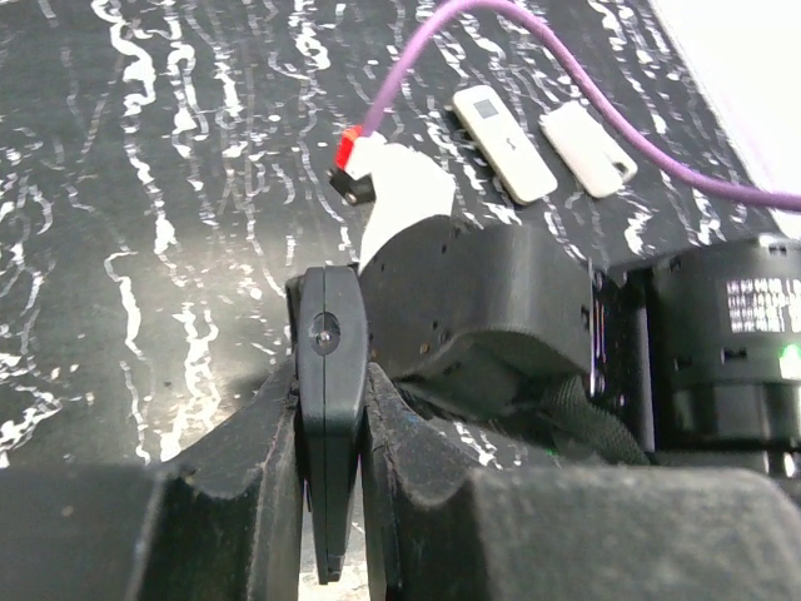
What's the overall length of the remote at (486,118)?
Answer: roughly 13 centimetres
